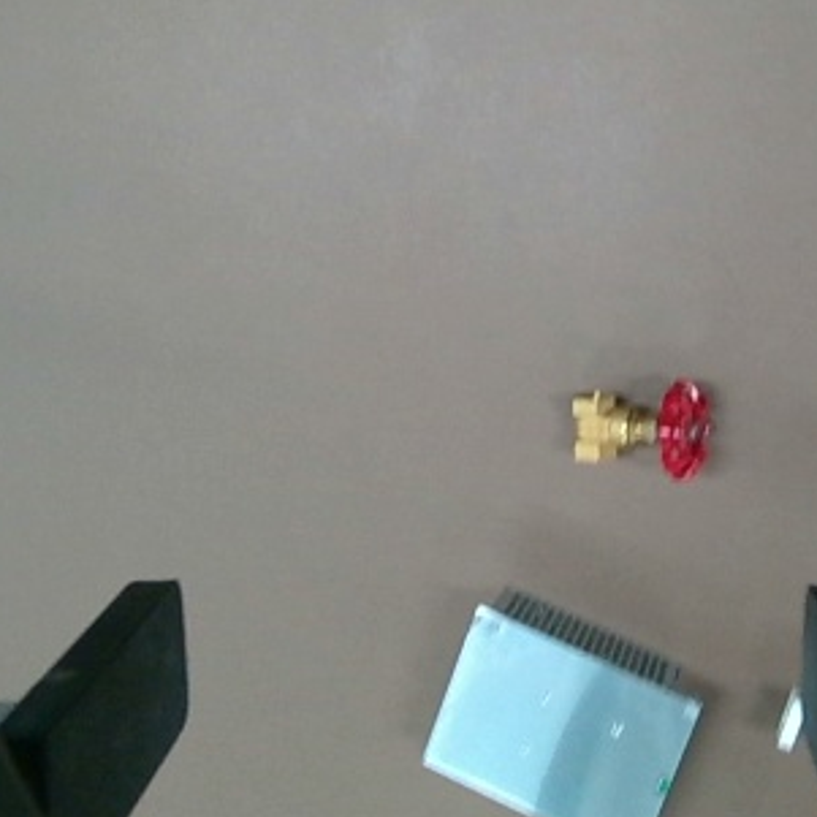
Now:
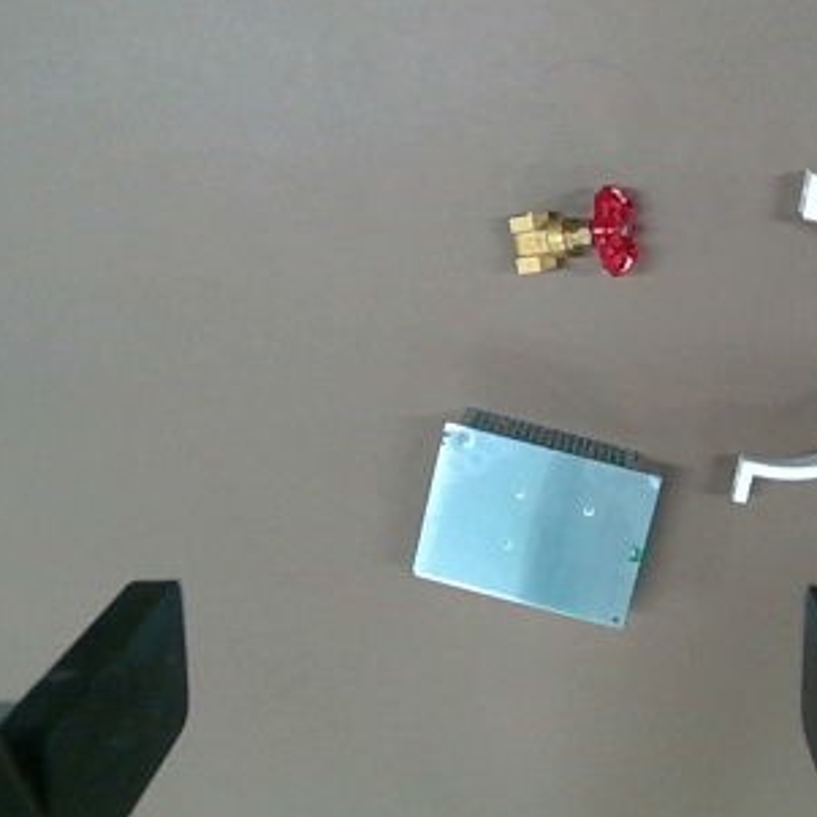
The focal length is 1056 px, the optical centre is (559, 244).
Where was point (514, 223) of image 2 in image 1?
[577, 405]
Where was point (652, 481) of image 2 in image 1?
[691, 708]
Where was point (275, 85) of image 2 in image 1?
[352, 223]
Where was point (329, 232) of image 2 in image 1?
[386, 381]
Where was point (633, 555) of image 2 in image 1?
[660, 786]
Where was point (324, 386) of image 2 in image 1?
[359, 541]
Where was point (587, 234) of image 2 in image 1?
[653, 431]
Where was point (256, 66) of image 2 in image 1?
[336, 201]
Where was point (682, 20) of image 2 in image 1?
[785, 212]
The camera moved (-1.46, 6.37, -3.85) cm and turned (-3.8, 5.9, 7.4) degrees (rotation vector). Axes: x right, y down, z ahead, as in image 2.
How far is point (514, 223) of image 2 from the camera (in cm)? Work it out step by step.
Same point in image 1: (577, 405)
Lens distortion: small
Corrected for the turn = (577, 405) rotated by (3.8, -5.9, -7.4) degrees = (485, 338)
Disparity in y = 338 - 223 = 115 px
Pixels from centre = 338 - 244 = 94 px
Depth = (focal length × move down - pixels from centre × move ahead) / disparity = (1056 × 6.37 - 94 × (-3.85)) / 115 = (6726.72 - (-361.9)) / 115 = 7088.62 / 115 = 61.6 cm
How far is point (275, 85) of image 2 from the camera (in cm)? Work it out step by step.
Same point in image 1: (352, 223)
Lens distortion: small
Corrected for the turn = (352, 223) rotated by (3.8, -5.9, -7.4) degrees = (230, 186)
Disparity in y = 186 - 85 = 101 px
Pixels from centre = 186 - 244 = -58 px
Depth = (focal length × move down - pixels from centre × move ahead) / disparity = (1056 × 6.37 - (-58) × (-3.85)) / 101 = (6726.72 - 223.3) / 101 = 6503.42 / 101 = 64.4 cm
